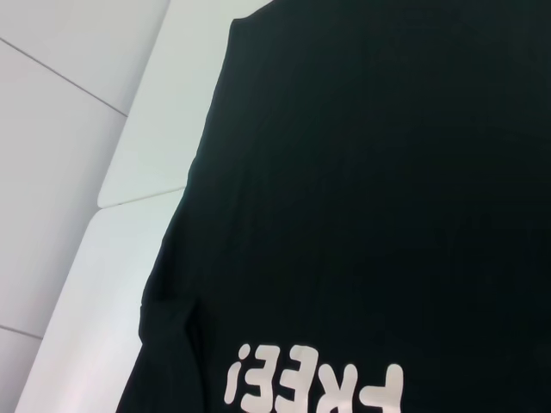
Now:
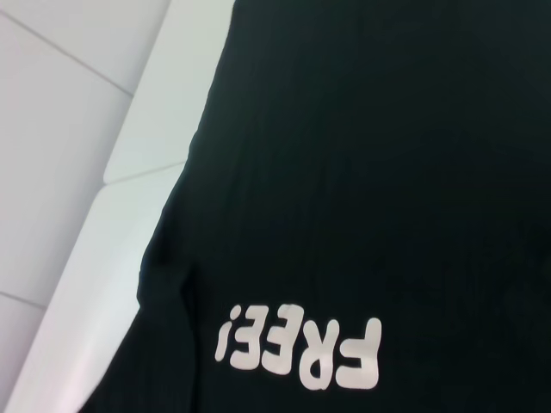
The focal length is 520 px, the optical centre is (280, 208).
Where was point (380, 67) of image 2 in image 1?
[387, 96]
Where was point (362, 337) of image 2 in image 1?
[383, 385]
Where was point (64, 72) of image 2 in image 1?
[55, 95]
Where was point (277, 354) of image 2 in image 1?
[292, 399]
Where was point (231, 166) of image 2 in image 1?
[233, 195]
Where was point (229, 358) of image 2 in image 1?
[239, 401]
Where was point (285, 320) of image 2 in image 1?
[298, 363]
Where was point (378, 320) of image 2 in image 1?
[399, 367]
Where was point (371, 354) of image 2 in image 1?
[393, 402]
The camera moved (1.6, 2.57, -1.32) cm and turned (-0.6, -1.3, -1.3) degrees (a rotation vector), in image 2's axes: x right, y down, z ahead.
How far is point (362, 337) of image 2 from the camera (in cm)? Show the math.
Same point in image 1: (383, 385)
Lens distortion: small
Without the rotation = (383, 385) rotated by (0.6, 1.3, 1.3) degrees = (391, 382)
Parallax in y = 382 - 337 = 45 px
Pixels from centre = 382 - 208 = 174 px
Depth = (focal length * move down - pixels from centre * move ahead) / parallax = (520 * 2.57 - 174 * (-1.32)) / 45 = (1336.4 - (-229.68)) / 45 = 1566.08 / 45 = 34.8 cm
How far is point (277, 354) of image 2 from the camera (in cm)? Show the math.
Same point in image 1: (292, 399)
Lens distortion: small
Without the rotation = (292, 399) rotated by (0.6, 1.3, 1.3) degrees = (299, 393)
Parallax in y = 393 - 354 = 39 px
Pixels from centre = 393 - 208 = 185 px
Depth = (focal length * move down - pixels from centre * move ahead) / parallax = (520 * 2.57 - 185 * (-1.32)) / 39 = (1336.4 - (-244.2)) / 39 = 1580.6 / 39 = 40.5 cm
